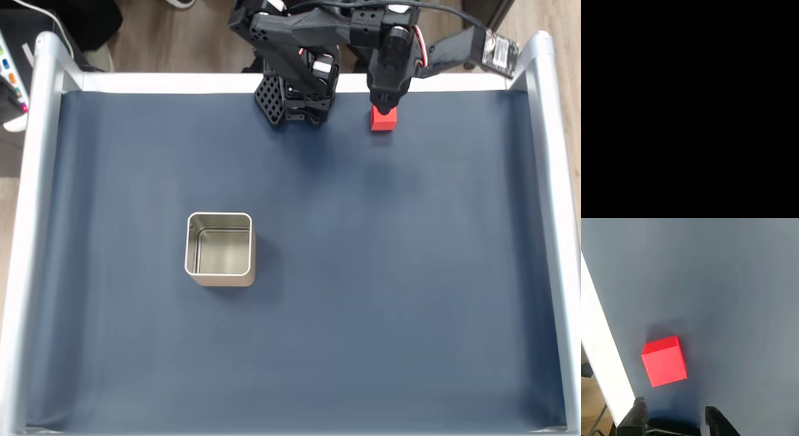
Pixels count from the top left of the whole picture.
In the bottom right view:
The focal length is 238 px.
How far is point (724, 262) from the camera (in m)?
0.19
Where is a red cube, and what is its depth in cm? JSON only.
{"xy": [664, 360], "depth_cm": 17.8}
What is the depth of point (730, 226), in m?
0.18
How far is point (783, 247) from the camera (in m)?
0.18
